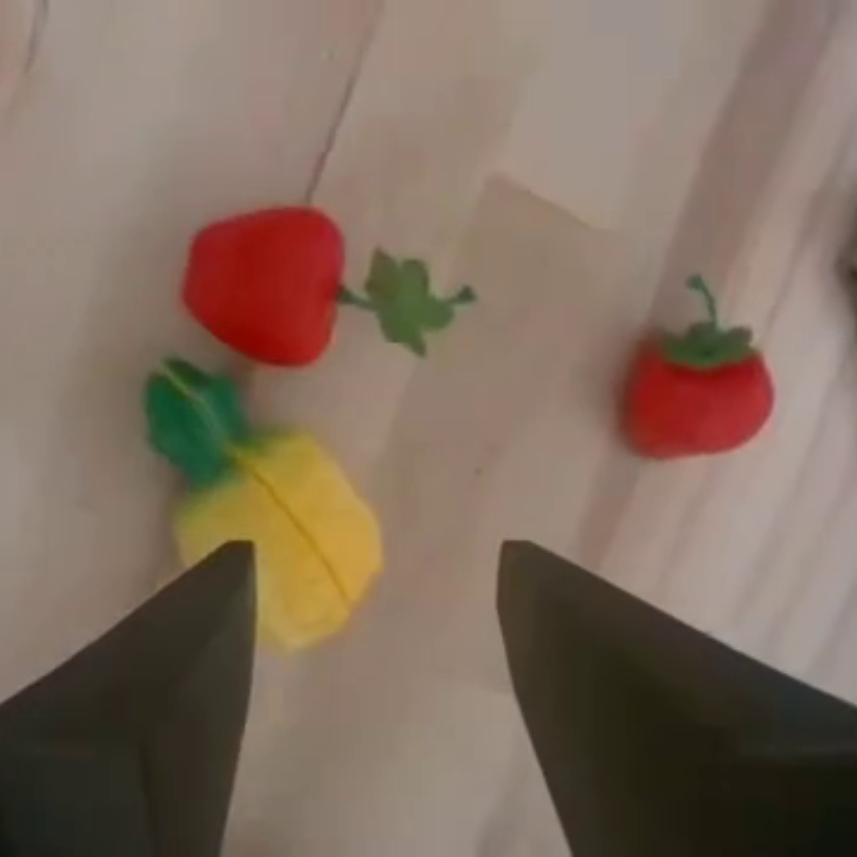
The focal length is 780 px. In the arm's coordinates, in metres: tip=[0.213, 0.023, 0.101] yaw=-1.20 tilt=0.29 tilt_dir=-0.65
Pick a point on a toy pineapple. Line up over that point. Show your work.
Toy pineapple: at (270, 498)
Where the gripper would land: (268, 435)
Offset right in the picture ~ -0.002 m
Offset up in the picture ~ -0.013 m
Picture right, in the arm's axes = (cos(yaw), sin(yaw)) = (cos(-1.20), sin(-1.20)) = (0.362, -0.932)
Picture up, in the arm's axes = (-sin(yaw), cos(yaw)) = (0.932, 0.362)
Move = offset right * picture right + offset up * picture up = -0.002 * (0.362, -0.932) + (-0.013) * (0.932, 0.362) = (-0.013, -0.003) m
Target = tip + move = (0.213, 0.023) + (-0.013, -0.003) = (0.200, 0.020) m
Length of the move = sqrt((-0.013)**2 + (-0.003)**2) = 0.013 m
Lined up already (within 0.02 m)? 0.013 < 0.02, so yes
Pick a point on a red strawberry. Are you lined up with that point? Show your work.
Red strawberry: at (698, 396)
Where the gripper would land: (268, 435)
Offset right in the picture ~ 0.127 m
Offset up in the picture ~ 0.006 m
Picture right, in the arm's axes = (cos(yaw), sin(yaw)) = (cos(-1.20), sin(-1.20)) = (0.362, -0.932)
Picture up, in the arm's axes = (-sin(yaw), cos(yaw)) = (0.932, 0.362)
Move = offset right * picture right + offset up * picture up = 0.127 * (0.362, -0.932) + 0.006 * (0.932, 0.362) = (0.052, -0.116) m
Target = tip + move = (0.213, 0.023) + (0.052, -0.116) = (0.265, -0.093) m
Length of the move = sqrt(0.052**2 + (-0.116)**2) = 0.127 m
Lined up (within 0.02 m)? 0.127 >= 0.02, so no
